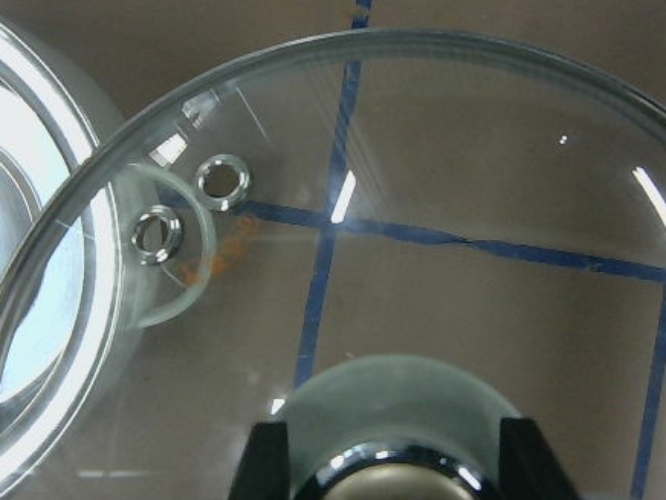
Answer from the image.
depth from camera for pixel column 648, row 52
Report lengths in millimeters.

It's roughly 460 millimeters from the lens.

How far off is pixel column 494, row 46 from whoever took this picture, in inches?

Its depth is about 7.8 inches.

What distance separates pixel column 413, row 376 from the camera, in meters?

0.156 meters or so.

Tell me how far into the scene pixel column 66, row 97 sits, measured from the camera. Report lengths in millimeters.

I'd estimate 291 millimeters.

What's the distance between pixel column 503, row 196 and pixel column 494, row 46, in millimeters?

Close to 254 millimeters.

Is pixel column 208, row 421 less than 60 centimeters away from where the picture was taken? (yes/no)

yes

